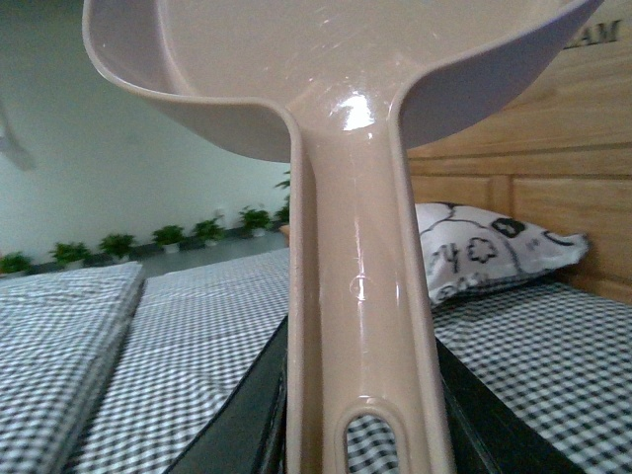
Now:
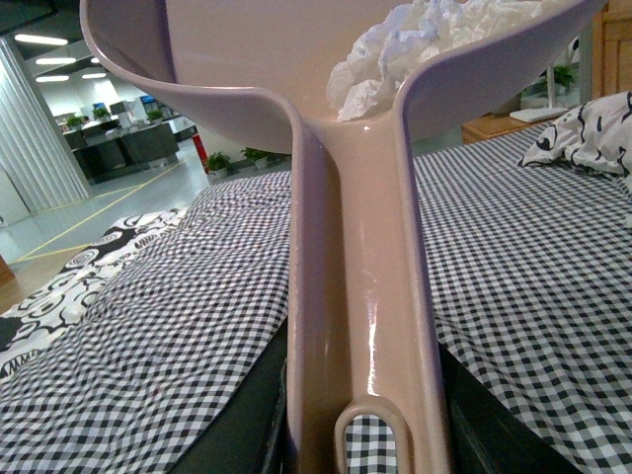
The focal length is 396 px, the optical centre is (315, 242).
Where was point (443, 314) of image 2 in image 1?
hidden
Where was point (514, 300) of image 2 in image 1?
hidden
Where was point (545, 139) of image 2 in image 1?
hidden
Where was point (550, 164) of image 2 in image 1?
hidden
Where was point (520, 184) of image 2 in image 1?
hidden
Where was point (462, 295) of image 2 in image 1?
hidden
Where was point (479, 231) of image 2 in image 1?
hidden
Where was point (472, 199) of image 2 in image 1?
hidden
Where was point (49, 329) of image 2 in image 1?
out of view
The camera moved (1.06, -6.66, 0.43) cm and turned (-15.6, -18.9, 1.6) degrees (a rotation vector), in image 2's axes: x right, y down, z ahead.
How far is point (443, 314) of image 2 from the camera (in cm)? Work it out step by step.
Match in image 1: hidden, so can't triangulate
Depth: about 64.8 cm
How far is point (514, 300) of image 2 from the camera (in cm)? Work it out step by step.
Match in image 1: hidden, so can't triangulate
Depth: about 63.3 cm
